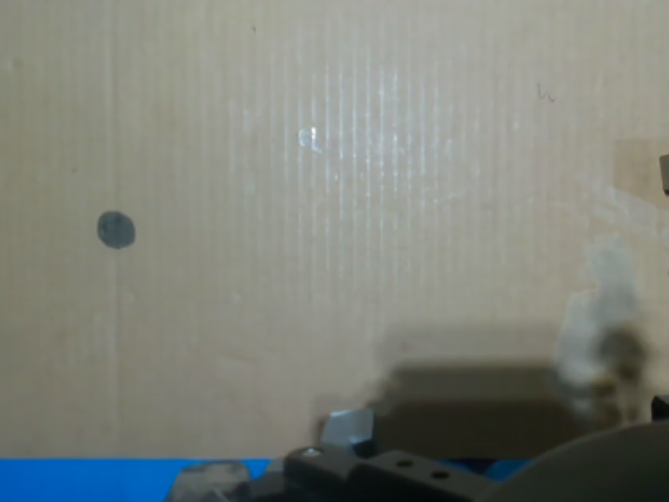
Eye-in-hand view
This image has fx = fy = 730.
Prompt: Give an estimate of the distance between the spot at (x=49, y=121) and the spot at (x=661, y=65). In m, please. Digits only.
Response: 0.352

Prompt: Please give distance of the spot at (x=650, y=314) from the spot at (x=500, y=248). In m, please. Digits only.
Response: 0.094

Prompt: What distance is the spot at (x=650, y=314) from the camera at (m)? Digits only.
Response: 0.410

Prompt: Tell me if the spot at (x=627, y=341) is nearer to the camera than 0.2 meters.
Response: no

